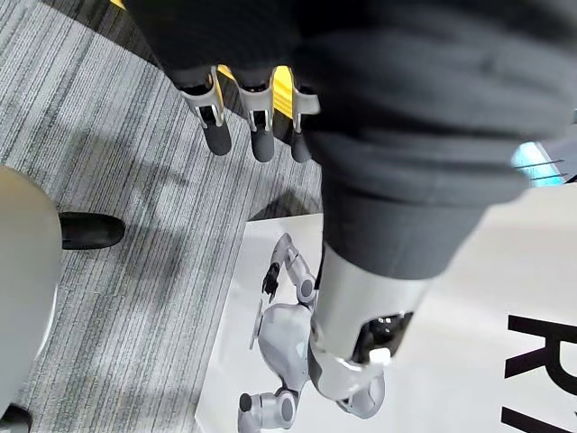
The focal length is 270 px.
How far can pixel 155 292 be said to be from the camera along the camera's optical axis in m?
0.549

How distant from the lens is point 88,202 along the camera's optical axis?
0.500 m

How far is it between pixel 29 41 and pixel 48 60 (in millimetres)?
40

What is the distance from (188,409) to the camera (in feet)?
1.867

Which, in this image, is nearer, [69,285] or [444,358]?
[444,358]

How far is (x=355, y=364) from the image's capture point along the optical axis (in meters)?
0.076

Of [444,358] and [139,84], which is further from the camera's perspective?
[139,84]

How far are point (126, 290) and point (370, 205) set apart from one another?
0.599m

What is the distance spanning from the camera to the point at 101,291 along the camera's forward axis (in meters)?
0.502

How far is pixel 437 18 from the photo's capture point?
0.121ft

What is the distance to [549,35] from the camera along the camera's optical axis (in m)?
0.036

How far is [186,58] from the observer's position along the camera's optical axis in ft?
0.220

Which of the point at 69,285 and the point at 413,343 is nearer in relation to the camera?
the point at 413,343

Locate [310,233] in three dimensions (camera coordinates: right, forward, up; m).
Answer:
(0.023, 0.452, -0.017)

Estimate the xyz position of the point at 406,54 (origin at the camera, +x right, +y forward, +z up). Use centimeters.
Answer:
(1.5, 3.8, 2.4)

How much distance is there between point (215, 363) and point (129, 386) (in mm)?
161

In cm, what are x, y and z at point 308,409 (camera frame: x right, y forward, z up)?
(1.5, 33.7, -23.3)

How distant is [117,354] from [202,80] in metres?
0.589

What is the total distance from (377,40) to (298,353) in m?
0.403

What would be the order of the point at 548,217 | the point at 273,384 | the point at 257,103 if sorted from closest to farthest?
the point at 257,103 → the point at 548,217 → the point at 273,384

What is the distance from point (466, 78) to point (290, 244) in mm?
456

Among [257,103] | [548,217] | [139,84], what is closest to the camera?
[257,103]

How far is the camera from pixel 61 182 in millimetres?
477
